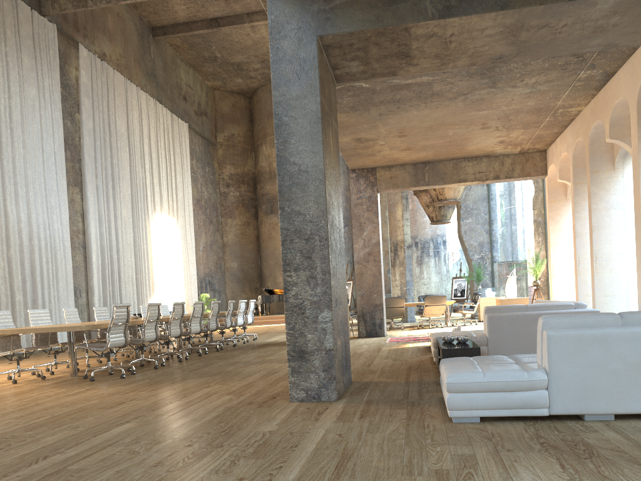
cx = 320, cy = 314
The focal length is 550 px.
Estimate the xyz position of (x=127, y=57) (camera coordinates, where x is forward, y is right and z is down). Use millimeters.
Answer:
(18862, -6621, -8807)

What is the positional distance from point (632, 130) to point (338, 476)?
22.2ft

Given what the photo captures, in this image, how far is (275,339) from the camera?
13.7 m

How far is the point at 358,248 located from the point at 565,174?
451 cm

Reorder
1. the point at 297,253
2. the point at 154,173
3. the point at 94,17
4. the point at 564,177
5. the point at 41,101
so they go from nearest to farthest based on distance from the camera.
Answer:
the point at 297,253, the point at 564,177, the point at 41,101, the point at 94,17, the point at 154,173

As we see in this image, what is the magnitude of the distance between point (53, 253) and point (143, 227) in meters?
5.08

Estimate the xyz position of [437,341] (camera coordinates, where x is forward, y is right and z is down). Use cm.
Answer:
(674, 143, 33)

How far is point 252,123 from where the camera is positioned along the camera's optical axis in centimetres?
2851

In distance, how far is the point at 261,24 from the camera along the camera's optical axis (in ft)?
69.1

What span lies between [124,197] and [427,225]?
1365 centimetres

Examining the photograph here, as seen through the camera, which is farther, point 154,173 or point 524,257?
point 524,257

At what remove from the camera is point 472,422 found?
3.87 m

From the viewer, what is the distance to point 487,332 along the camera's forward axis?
6994 millimetres

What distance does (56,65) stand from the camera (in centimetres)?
1476

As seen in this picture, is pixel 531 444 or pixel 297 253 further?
pixel 297 253

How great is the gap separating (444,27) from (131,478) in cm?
444

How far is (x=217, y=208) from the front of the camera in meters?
26.8

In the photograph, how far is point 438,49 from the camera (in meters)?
5.28

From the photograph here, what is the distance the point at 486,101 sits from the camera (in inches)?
336

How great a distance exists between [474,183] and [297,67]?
815 cm

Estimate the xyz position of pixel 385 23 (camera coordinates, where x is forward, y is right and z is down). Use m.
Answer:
(4.79, 0.56, -2.53)

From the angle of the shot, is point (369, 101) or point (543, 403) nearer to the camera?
point (543, 403)

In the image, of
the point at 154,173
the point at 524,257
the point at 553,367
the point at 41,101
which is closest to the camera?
the point at 553,367
